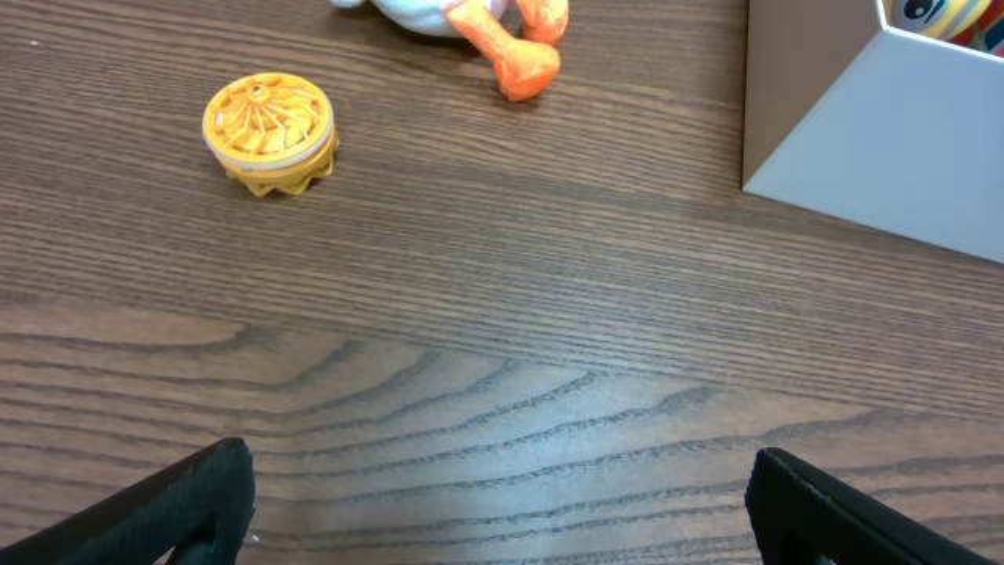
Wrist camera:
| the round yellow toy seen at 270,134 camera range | 202 mm. |
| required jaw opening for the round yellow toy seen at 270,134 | 50 mm. |
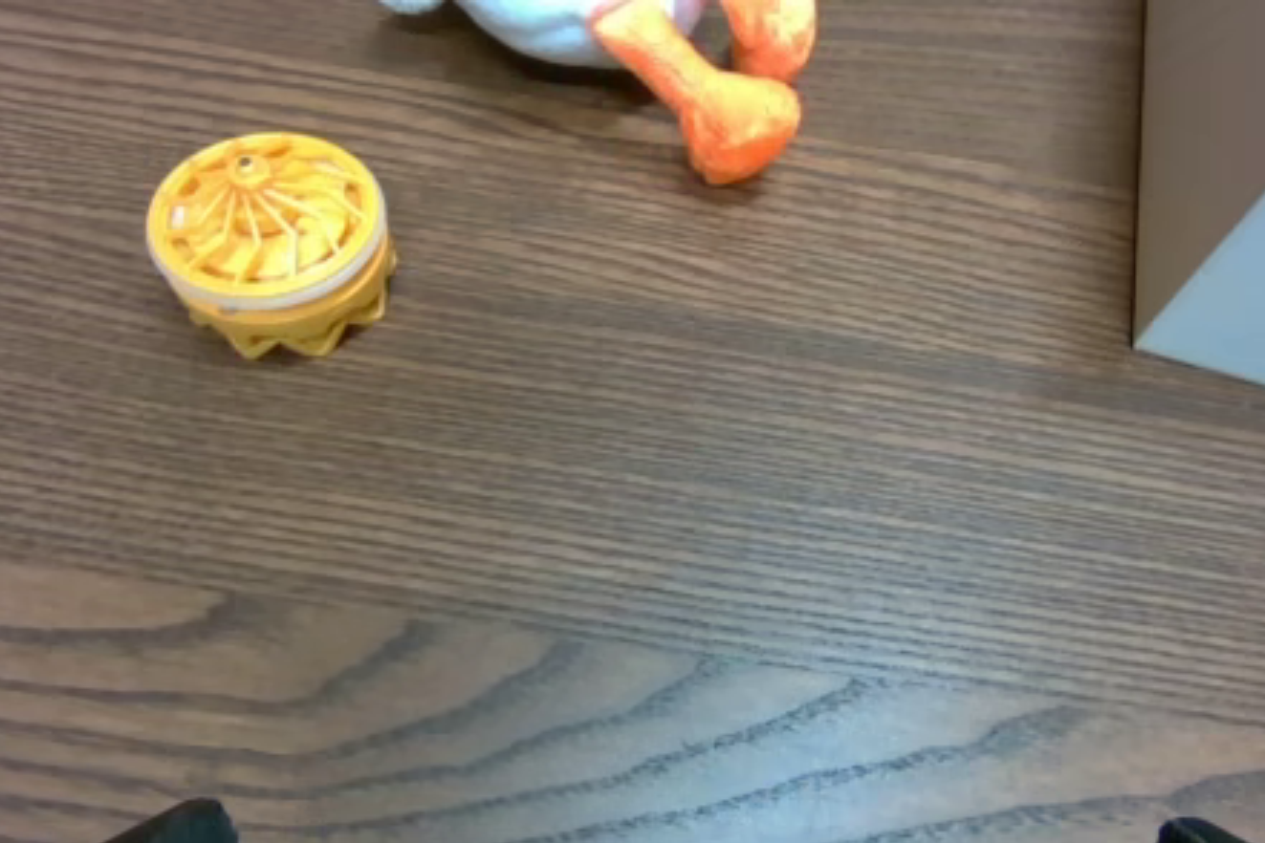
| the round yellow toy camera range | 202 mm. |
